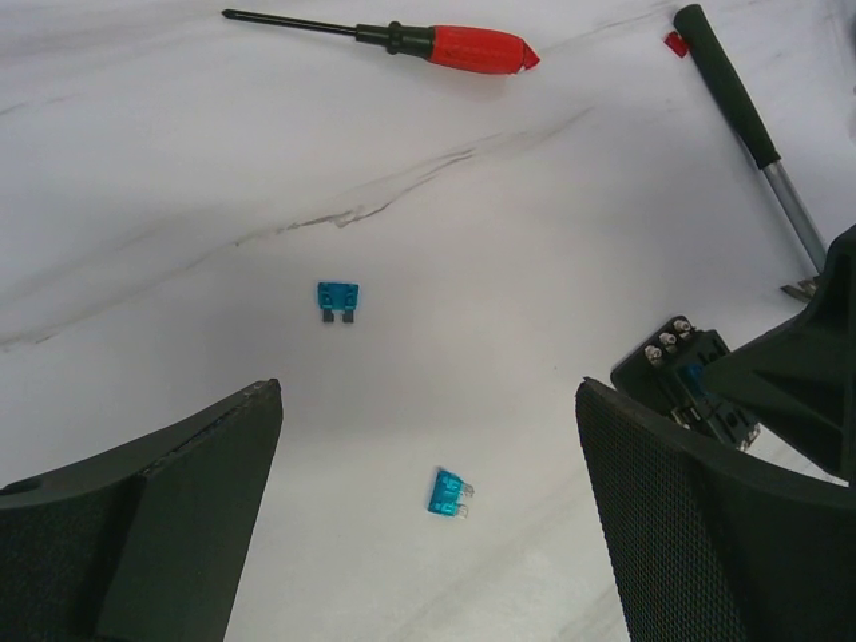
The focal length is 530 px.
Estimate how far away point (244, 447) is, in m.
0.123
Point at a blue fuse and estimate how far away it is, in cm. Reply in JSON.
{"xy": [444, 502], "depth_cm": 23.7}
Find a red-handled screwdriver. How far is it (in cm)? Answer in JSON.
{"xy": [462, 47], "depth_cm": 29.3}
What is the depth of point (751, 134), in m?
0.378
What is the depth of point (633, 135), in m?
0.348
